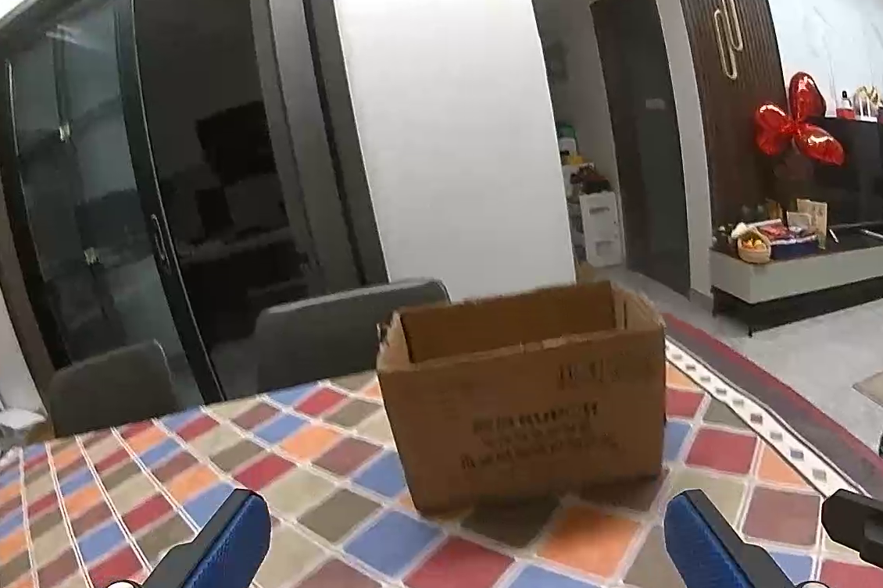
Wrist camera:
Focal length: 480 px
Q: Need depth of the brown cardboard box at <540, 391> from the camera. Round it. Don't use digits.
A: Thirty-seven centimetres
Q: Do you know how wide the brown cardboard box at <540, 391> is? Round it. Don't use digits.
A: Twenty-two centimetres
